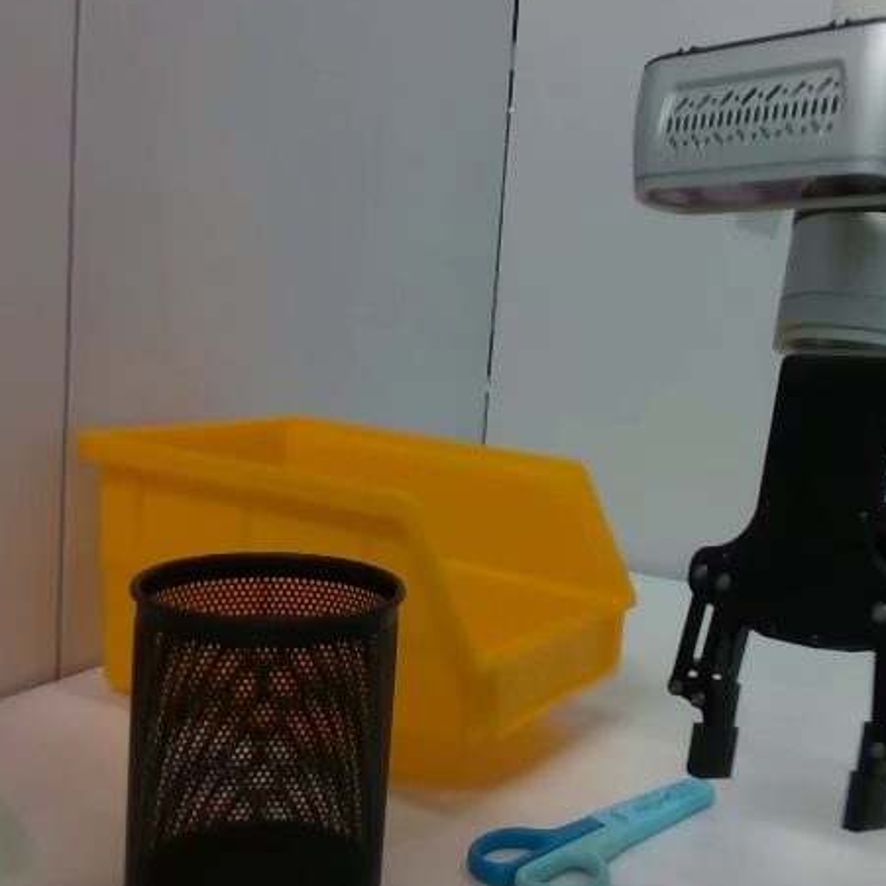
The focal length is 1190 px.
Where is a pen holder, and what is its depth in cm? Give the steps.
Position in the image: (264, 651)
Edges: (131, 733), (390, 738)
Span in pixels = √((390 - 131)² + (738 - 733)²) = 259 px
True span ≈ 7.7 cm
Distance = focal length · true span / span in pixels = 1190 · 7.7 / 259 = 35.4 cm
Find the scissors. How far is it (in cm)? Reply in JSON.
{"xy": [584, 845], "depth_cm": 43.2}
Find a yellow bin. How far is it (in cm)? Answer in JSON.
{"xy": [496, 537], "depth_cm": 59.3}
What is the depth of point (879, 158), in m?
0.317
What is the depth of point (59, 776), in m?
0.470
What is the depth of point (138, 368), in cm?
59.8
